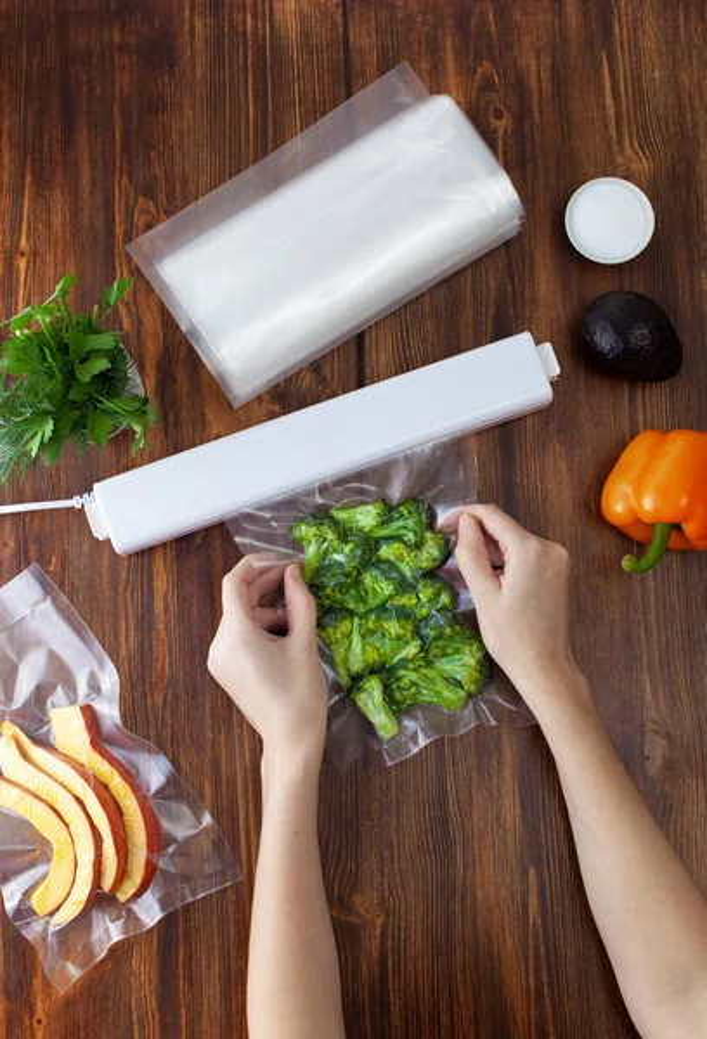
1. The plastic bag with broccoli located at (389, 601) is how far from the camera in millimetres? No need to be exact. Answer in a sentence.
The camera is 1175 millimetres from the plastic bag with broccoli located at (389, 601).
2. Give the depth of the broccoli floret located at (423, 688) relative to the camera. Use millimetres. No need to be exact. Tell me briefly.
Looks like 1171 millimetres.
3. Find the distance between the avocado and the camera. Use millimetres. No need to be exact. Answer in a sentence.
That's 1163 millimetres.
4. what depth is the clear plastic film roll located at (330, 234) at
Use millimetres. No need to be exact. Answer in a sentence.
It's about 1175 millimetres away.
